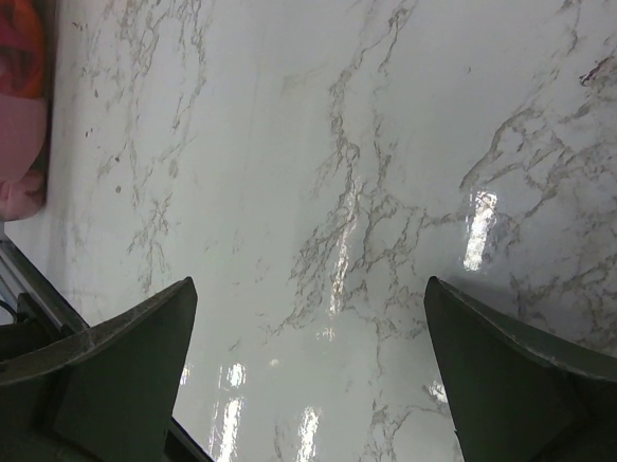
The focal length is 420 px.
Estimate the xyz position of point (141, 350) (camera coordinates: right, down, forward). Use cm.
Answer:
(-4.2, 3.0, 10.4)

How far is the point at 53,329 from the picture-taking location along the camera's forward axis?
0.47 metres

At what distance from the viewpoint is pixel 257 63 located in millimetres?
223

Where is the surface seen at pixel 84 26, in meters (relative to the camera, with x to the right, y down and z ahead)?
(-0.220, -0.200, 0.406)

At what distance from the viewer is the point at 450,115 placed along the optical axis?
14.8cm

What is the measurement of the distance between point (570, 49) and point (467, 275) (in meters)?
0.08

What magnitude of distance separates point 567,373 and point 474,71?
0.358ft

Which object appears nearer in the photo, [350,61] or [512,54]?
[512,54]

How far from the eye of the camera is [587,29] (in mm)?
118

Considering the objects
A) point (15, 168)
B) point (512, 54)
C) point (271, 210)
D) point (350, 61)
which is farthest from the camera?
point (15, 168)

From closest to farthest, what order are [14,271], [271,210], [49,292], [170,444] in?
[271,210] < [170,444] < [49,292] < [14,271]

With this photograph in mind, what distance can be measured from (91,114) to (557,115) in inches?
15.53

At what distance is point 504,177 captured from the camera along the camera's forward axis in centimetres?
13.5

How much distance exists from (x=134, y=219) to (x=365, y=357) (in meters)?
0.23

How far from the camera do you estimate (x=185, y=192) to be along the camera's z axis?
0.896 feet

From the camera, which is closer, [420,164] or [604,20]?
[604,20]

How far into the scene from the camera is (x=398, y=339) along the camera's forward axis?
16.2 centimetres

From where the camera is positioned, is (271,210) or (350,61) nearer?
(350,61)

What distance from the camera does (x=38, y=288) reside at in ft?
1.69

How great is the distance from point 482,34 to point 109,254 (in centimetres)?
33.4

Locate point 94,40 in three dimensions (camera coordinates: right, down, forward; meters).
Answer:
(-0.199, -0.178, 0.387)

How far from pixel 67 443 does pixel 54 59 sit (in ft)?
1.71

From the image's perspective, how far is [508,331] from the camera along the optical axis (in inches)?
3.70
